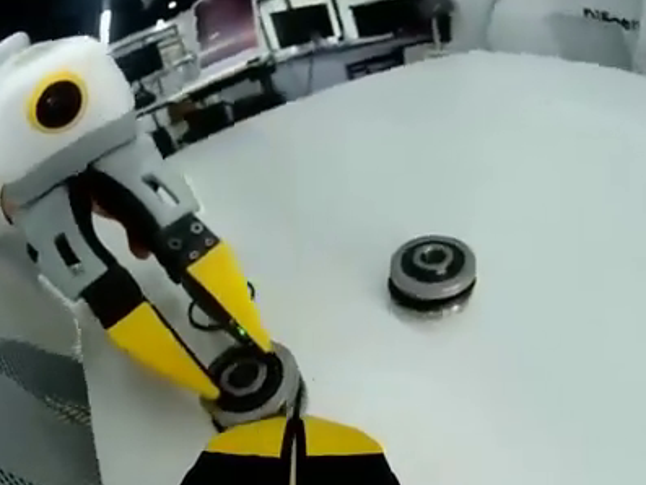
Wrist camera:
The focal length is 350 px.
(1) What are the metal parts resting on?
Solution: A white table
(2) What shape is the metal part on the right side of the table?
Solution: It is round, like a short disc with a hole in the middle.
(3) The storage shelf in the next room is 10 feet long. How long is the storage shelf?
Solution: The storage shelf is 10 feet long.
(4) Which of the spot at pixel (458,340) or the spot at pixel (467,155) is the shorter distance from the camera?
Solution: spot at pixel (458,340)
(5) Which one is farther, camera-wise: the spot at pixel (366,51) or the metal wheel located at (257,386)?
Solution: spot at pixel (366,51)
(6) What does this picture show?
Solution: A white and grey gripper with yellow-tipped fingers is reaching for a round metal part on a white table, with a similar part nearby and another pair of yellow and black jaws at the bottom edge.
